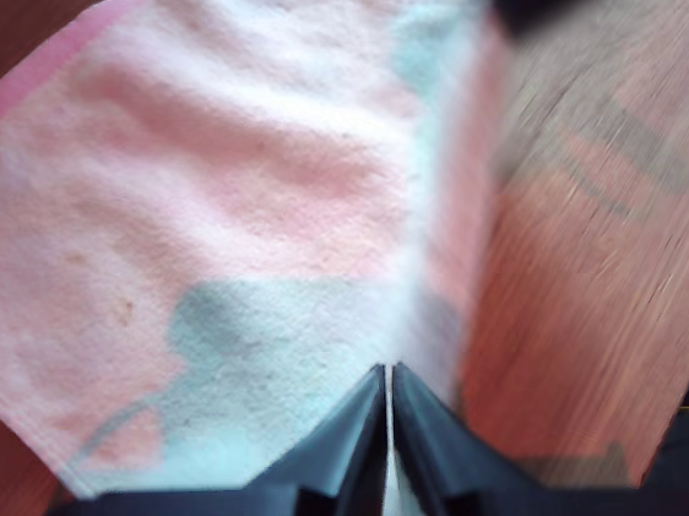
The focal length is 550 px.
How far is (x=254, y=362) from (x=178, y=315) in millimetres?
36

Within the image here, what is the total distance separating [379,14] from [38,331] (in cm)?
19.8

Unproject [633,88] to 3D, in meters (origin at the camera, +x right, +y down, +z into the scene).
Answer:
(0.125, -0.073, 0.236)

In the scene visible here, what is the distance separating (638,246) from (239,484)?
0.556ft

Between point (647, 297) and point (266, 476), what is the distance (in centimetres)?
17.3

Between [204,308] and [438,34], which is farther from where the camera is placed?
[438,34]

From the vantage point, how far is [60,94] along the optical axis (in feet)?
0.834

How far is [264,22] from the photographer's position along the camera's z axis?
262 mm

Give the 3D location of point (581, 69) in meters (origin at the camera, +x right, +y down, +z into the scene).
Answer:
(0.104, -0.083, 0.241)

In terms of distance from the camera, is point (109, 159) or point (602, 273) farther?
point (109, 159)

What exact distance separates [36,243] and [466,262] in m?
0.171

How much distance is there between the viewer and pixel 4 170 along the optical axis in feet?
0.793

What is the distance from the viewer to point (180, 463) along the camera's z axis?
0.626ft

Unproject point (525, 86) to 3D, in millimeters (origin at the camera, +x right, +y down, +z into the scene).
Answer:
(79, -75, 240)

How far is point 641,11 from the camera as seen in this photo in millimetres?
250

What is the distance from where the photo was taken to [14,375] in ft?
0.686

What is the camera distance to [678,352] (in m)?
0.195

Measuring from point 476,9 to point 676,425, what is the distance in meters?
0.194

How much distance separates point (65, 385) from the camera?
206 mm

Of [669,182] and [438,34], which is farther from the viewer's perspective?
[438,34]

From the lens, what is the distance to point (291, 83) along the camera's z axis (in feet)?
0.814
